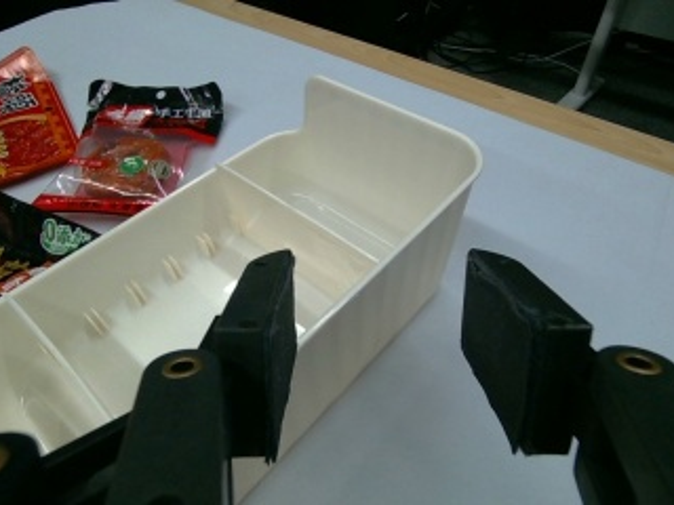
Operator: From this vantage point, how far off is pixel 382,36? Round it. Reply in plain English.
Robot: Looking through the camera, pixel 382,36 is about 65 in away.
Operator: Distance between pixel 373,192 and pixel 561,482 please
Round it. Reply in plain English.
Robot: The vector from pixel 373,192 to pixel 561,482 has a length of 7 in.
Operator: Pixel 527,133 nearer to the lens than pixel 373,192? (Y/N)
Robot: N.
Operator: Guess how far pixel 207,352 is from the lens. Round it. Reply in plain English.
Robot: From the lens, pixel 207,352 is about 3 in away.
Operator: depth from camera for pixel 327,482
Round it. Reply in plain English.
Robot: From the viewpoint of this photo, pixel 327,482 is 8 in away.
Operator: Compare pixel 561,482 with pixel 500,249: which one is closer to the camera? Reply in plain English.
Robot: When pixel 561,482 and pixel 500,249 are compared by distance to the camera, the closer is pixel 561,482.
